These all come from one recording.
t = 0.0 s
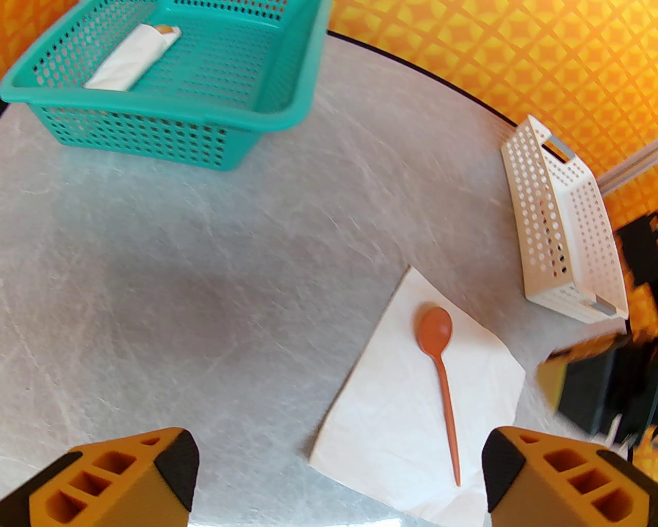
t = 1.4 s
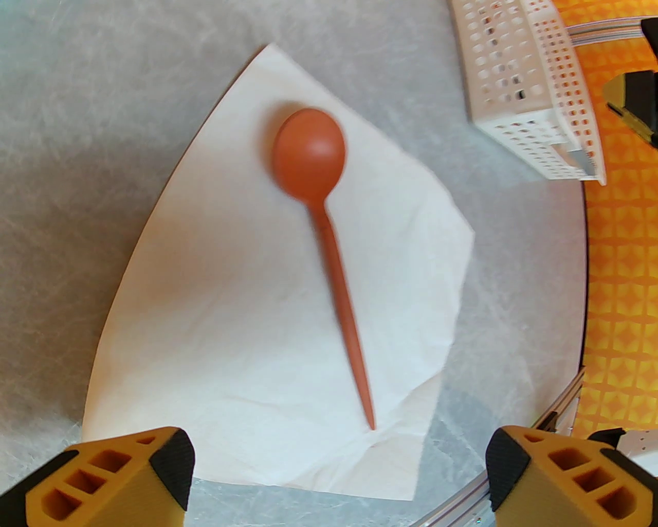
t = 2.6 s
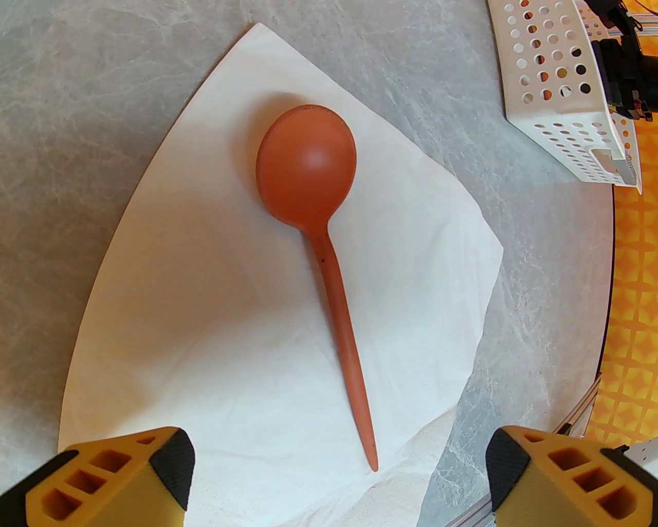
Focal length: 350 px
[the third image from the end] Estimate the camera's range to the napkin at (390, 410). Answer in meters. 0.267 m
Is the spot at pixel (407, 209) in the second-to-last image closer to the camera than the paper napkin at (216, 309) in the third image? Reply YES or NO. NO
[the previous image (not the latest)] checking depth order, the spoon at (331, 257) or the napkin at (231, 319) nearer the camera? the napkin
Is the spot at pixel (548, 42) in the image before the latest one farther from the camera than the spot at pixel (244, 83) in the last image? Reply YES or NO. YES
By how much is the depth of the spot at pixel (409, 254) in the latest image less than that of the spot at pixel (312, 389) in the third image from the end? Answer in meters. 0.093 m
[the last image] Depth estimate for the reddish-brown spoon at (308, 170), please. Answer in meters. 0.111 m
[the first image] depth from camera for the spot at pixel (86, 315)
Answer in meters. 0.202 m
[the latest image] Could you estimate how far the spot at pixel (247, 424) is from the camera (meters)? 0.125 m
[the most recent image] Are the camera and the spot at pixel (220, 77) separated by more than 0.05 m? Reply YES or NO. YES
